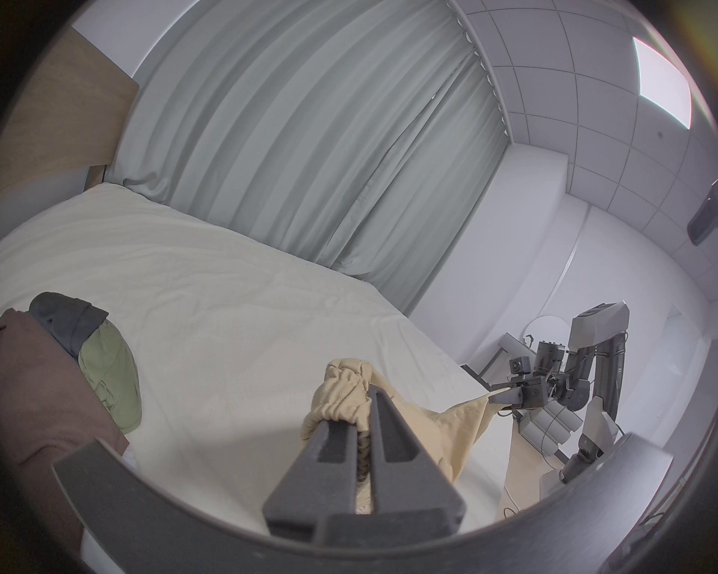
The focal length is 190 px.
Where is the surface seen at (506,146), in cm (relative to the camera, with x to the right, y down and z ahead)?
(189.3, -182.4, 175.4)

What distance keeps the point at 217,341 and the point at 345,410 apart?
380mm

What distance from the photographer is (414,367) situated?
27.99 inches

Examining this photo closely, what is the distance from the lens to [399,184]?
1.339 metres

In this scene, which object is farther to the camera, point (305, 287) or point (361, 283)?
point (361, 283)

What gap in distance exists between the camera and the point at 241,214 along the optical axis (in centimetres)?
94.0

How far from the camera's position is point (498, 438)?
519mm

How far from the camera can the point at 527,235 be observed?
1.654 metres

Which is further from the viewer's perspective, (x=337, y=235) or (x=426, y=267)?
(x=426, y=267)

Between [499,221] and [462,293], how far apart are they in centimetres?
93.1

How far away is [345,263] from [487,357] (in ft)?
6.321

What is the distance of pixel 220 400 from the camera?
0.234 m

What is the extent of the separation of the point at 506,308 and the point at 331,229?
76.87 inches

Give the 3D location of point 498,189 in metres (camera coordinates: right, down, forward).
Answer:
(1.665, -1.181, 1.851)

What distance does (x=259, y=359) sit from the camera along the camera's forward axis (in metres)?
0.356

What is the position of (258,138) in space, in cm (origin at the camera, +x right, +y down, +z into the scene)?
(-50.5, -75.7, 75.6)

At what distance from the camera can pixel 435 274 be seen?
218.1 cm

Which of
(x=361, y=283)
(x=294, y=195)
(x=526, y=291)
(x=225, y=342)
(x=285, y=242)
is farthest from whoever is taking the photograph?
(x=526, y=291)

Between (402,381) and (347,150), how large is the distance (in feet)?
4.092

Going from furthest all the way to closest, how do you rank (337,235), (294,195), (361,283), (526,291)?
(526,291), (361,283), (337,235), (294,195)

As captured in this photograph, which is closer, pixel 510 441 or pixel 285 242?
pixel 510 441

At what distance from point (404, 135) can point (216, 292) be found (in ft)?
4.769

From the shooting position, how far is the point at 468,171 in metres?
1.618
